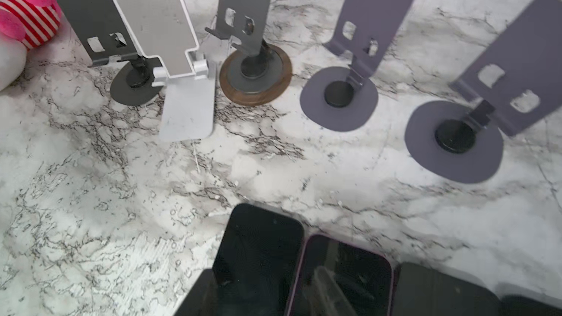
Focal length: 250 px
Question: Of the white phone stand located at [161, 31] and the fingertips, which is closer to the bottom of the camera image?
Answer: The fingertips are closer to the bottom edge than the white phone stand located at [161, 31].

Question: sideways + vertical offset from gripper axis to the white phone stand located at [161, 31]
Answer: Move the gripper 10.0cm left and 6.6cm up.

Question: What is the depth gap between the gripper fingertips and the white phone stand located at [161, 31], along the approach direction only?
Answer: Something like 21.9cm.

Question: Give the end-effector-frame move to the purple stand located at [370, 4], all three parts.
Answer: Approximately 9.3cm right, 8.9cm up and 16.9cm forward.

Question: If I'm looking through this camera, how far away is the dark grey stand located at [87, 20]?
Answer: I'd estimate 27.5cm.

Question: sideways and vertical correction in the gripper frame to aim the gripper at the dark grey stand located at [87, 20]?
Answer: It's 18.7cm left and 7.5cm up in the gripper's frame.

